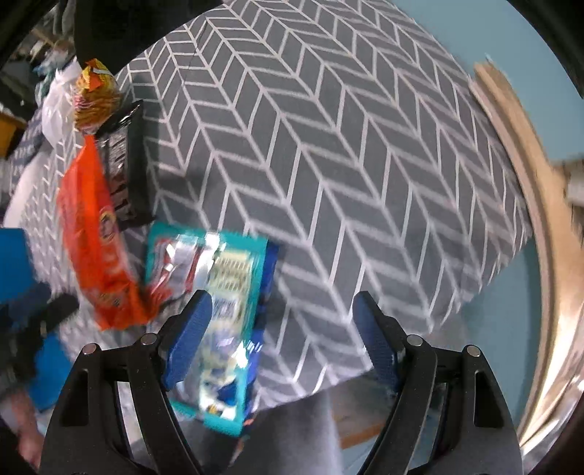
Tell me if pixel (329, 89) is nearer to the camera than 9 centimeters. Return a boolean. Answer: false
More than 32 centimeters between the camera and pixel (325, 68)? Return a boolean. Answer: false
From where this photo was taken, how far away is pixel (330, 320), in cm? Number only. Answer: 14.9
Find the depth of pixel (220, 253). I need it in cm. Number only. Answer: 15.1
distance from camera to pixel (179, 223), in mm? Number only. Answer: 155
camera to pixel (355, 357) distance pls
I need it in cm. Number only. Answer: 14.9
